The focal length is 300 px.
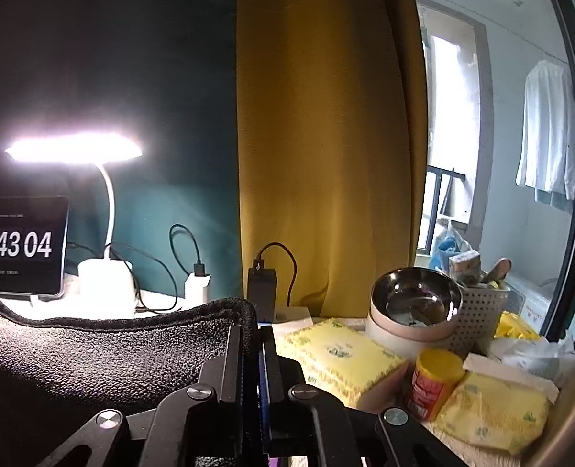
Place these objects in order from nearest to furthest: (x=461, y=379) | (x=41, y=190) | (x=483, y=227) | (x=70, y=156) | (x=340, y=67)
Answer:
(x=461, y=379) < (x=70, y=156) < (x=340, y=67) < (x=41, y=190) < (x=483, y=227)

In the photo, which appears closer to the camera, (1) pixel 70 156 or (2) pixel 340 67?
(1) pixel 70 156

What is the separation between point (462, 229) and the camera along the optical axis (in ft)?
6.335

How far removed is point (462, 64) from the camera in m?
1.708

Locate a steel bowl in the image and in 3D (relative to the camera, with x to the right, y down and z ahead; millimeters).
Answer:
(415,298), at (166, 78, 346)

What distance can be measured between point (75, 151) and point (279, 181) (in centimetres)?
27.1

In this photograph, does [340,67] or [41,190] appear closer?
[340,67]

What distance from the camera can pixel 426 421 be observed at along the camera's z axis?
0.793 ft

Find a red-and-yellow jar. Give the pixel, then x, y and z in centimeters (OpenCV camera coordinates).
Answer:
(435, 384), at (15.3, 14.4, 24.0)

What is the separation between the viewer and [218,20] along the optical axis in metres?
0.339

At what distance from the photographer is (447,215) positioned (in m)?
2.110

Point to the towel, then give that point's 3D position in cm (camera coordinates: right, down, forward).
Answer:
(71, 374), at (-10.4, 6.8, 10.3)

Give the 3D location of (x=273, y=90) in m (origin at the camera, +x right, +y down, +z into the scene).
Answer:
(-0.015, -0.202, 0.382)

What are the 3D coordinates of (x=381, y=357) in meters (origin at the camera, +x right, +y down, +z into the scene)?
(0.103, 0.129, 0.283)

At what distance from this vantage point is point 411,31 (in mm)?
313

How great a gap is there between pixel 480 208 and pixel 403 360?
2073 mm

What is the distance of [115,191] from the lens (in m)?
0.398

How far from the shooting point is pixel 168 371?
4.60 inches

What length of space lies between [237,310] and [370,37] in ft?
1.223

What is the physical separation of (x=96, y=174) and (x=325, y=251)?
38.7cm
